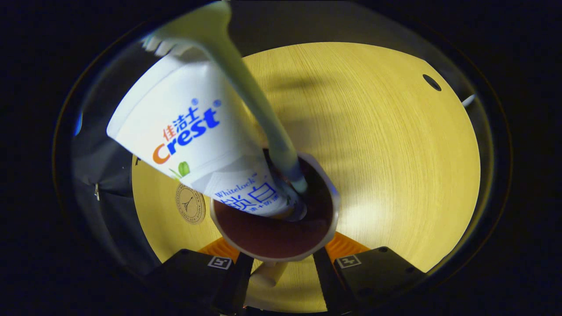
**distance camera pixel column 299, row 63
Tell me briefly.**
18.3 centimetres.

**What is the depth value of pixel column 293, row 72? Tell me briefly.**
Looks like 18.4 centimetres.

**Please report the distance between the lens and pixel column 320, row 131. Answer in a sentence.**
It's 16.4 centimetres away.

